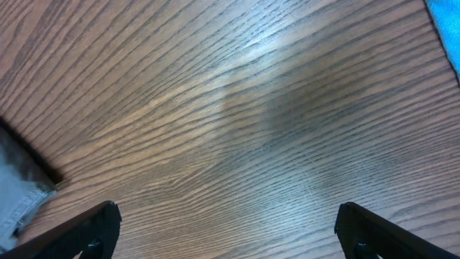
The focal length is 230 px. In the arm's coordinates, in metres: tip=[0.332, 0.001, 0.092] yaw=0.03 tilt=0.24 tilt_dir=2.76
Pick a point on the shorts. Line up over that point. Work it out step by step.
Shorts: pixel (15, 196)
Where the gripper would land: (255, 131)
Offset right in the image ≈ -0.260 m
Offset up in the image ≈ -0.092 m
Image right, in the arm's axes = (cos(yaw), sin(yaw)) = (cos(0.03), sin(0.03)) = (1.000, 0.030)
Image up, in the arm's axes = (-sin(yaw), cos(yaw)) = (-0.030, 1.000)
Move = offset right × image right + offset up × image up = -0.260 × (1.000, 0.030) + (-0.092) × (-0.030, 1.000) = (-0.257, -0.100) m
Target = tip + move = (0.332, 0.001) + (-0.257, -0.100) = (0.075, -0.099) m
Length of the move = √((-0.257)² + (-0.100)²) = 0.276 m
Lined up before moving (within 0.02 m)? 0.276 ≥ 0.02, so no
